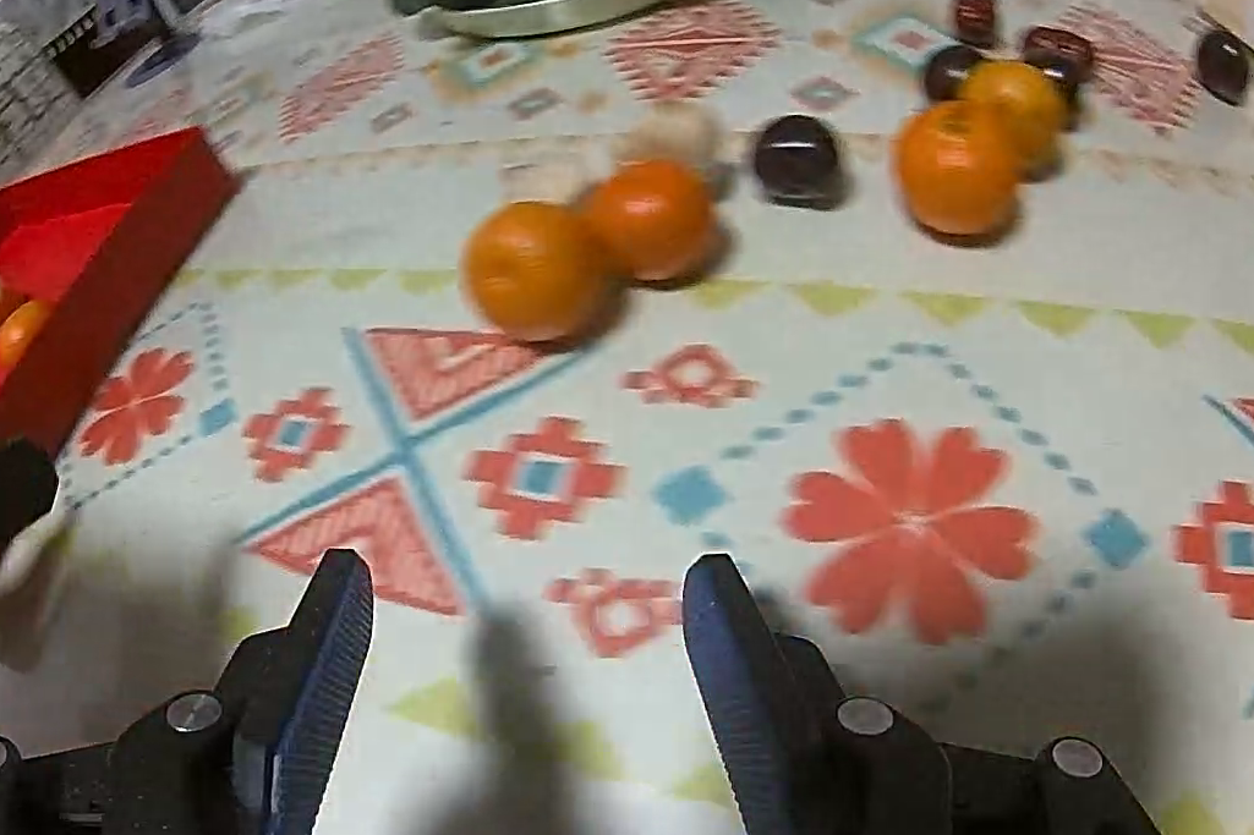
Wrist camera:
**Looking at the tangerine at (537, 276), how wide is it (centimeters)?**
about 3.4cm

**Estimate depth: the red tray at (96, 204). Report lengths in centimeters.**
about 36.7cm

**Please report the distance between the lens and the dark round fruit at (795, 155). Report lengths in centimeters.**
about 19.1cm

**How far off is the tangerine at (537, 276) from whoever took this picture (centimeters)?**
about 18.0cm

